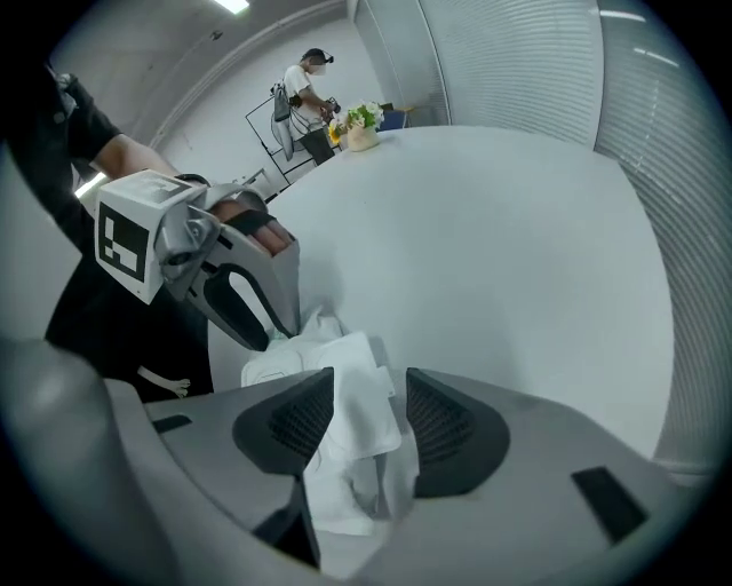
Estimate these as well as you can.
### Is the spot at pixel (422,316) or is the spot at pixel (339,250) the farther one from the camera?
Looks like the spot at pixel (339,250).

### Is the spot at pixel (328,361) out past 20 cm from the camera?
No

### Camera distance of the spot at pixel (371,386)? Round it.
The depth is 12 cm.

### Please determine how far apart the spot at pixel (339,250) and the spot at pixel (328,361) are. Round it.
Roughly 18 cm in a straight line.

